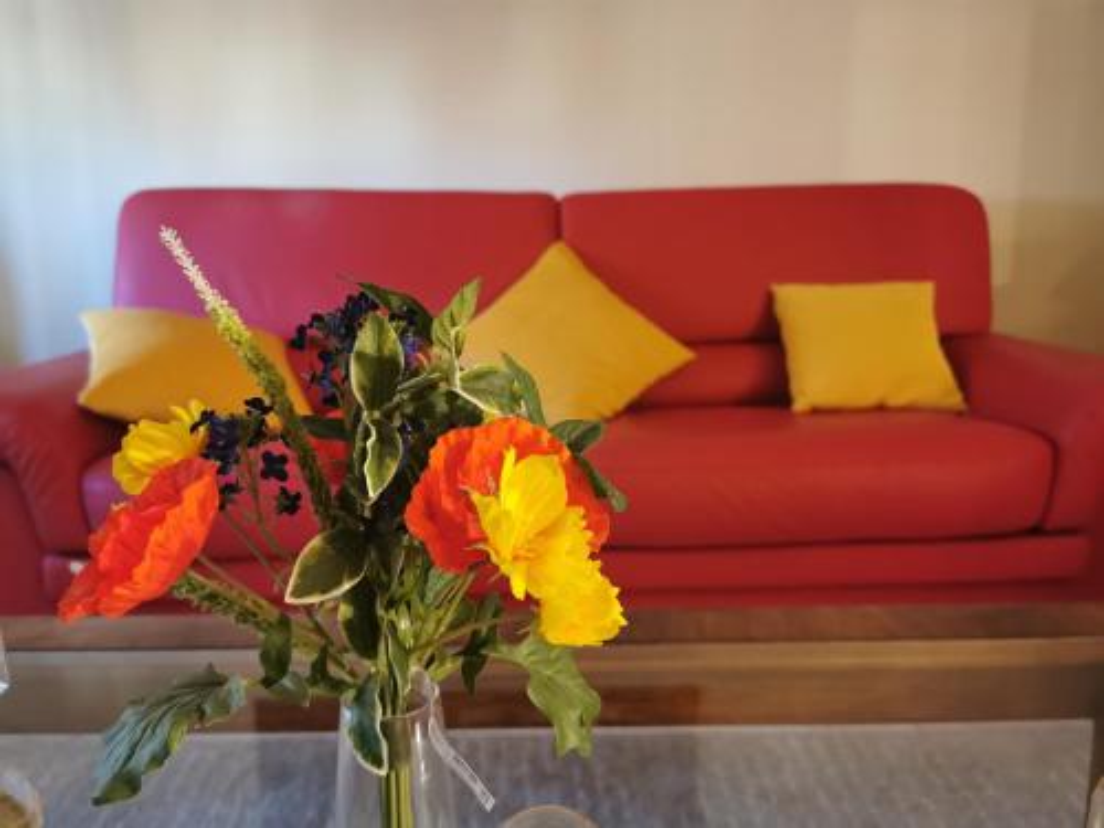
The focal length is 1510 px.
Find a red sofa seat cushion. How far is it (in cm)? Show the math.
Pixel: (820, 478)
Opposite edges: (595, 460), (1049, 478)
Apparent size = sqrt((1049 - 595)^2 + (478 - 460)^2) = 454 px
Actual size: about 81.5 cm
Distance = focal length * actual size / apparent size = 1510 * 81.5 / 454 = 271.1 cm
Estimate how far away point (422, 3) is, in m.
3.504
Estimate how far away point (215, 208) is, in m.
3.202
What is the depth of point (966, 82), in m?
3.565
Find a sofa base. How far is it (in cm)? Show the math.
Pixel: (813, 570)
Opposite edges: (45, 579), (1087, 570)
Apparent size = sqrt((1087 - 45)^2 + (579 - 570)^2) = 1042 px
Actual size: about 189.8 cm
Distance = focal length * actual size / apparent size = 1510 * 189.8 / 1042 = 275.0 cm
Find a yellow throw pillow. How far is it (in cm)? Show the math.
Pixel: (168, 365)
Opposite edges: (91, 358), (294, 376)
Apparent size = sqrt((294 - 91)^2 + (376 - 358)^2) = 204 px
Actual size: about 38.2 cm
Distance = focal length * actual size / apparent size = 1510 * 38.2 / 204 = 282.8 cm
